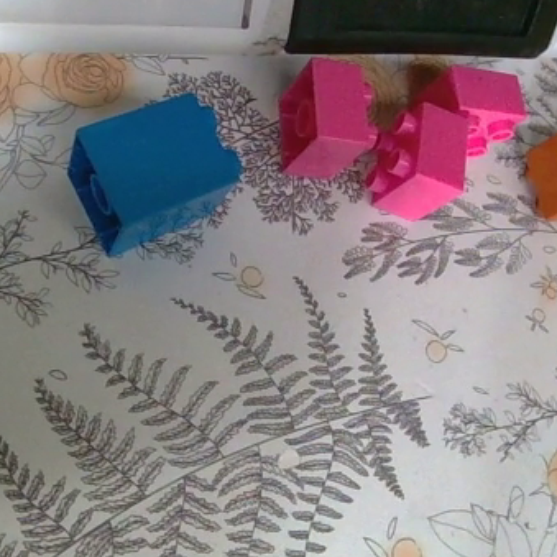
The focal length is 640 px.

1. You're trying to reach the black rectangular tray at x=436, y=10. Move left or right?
right
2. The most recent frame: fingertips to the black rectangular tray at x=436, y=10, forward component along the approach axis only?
17.4 centimetres
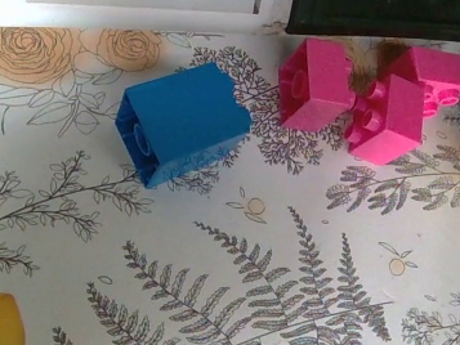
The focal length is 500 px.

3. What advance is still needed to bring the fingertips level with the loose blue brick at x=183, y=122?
9.8 centimetres
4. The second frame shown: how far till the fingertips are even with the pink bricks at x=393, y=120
13.3 centimetres
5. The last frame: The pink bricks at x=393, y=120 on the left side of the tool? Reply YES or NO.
NO
